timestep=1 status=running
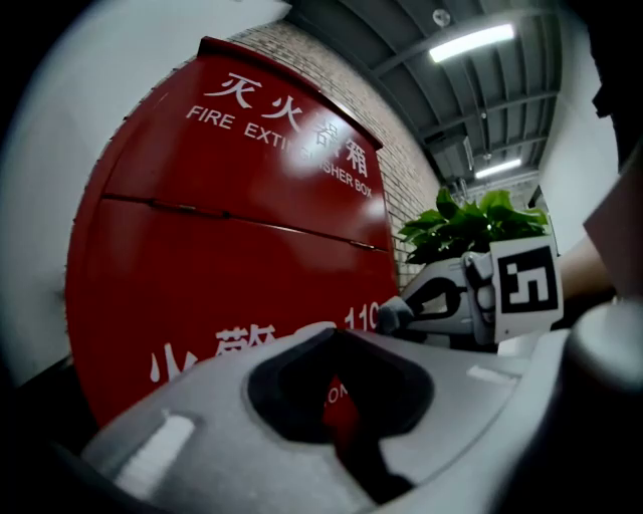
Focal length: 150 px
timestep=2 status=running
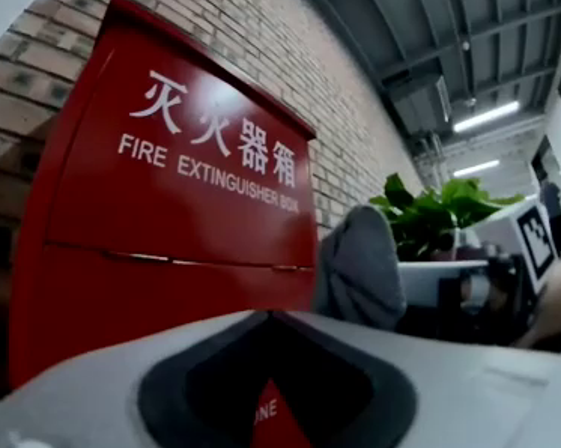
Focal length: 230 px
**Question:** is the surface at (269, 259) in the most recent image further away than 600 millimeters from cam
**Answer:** no

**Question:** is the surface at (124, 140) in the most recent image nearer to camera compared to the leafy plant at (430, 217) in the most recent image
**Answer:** yes

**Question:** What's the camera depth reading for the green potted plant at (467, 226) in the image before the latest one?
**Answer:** It's roughly 334 millimeters from the lens.

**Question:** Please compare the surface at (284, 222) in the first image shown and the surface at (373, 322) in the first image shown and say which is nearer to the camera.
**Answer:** Closer: the surface at (284, 222) in the first image shown

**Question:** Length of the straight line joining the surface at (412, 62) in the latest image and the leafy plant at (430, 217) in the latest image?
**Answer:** I'd say 2791 millimeters.

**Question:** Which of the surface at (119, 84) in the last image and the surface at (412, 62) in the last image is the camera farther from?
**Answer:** The surface at (412, 62) in the last image is further away.

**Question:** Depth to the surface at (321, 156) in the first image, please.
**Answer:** 154 millimeters from the camera.

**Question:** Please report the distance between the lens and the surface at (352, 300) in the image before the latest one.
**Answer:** I'd estimate 158 millimeters.

